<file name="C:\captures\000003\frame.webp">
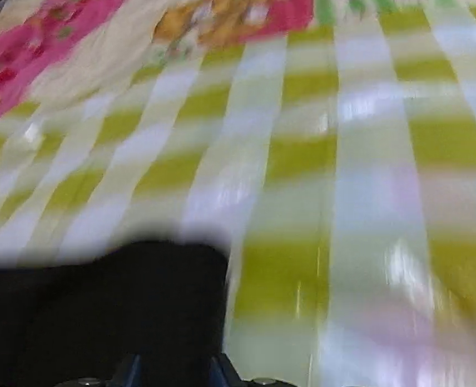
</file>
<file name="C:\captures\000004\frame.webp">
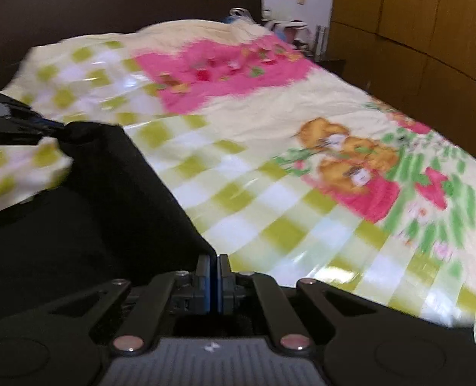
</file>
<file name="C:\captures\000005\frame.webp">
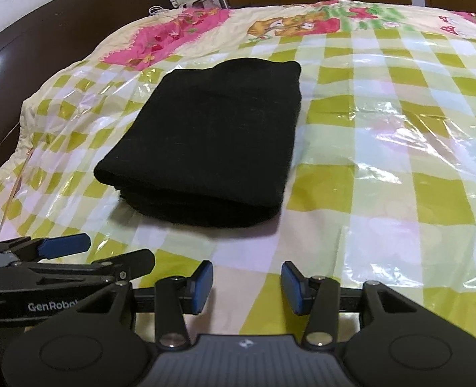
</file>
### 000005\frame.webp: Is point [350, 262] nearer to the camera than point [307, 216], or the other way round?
point [350, 262]

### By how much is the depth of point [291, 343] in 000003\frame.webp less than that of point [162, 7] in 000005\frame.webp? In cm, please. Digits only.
96.2

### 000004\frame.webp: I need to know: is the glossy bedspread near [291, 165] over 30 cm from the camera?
Yes

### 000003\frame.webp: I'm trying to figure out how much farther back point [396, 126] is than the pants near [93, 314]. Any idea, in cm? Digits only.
9.7

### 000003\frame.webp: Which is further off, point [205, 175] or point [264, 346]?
point [205, 175]

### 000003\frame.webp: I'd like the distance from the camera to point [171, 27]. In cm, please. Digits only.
71.7

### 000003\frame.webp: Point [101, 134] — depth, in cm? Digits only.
47.0

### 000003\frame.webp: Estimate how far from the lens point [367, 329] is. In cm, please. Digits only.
19.6

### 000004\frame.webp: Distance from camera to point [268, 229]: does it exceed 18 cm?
Yes

